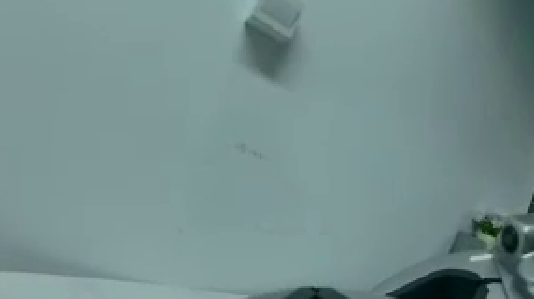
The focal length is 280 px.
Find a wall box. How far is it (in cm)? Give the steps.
Location: (273, 17)
Edge pixels: (257, 2), (297, 22)
Size in pixels = sqrt((297 - 257)**2 + (22 - 2)**2) = 45 px
Physical size ~ 7.8 cm
Depth = focal length * physical size / size in pixels = 280 * 7.8 / 45 = 48.5 cm
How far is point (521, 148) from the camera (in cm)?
123.5
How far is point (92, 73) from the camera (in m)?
0.369
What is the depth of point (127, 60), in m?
0.393
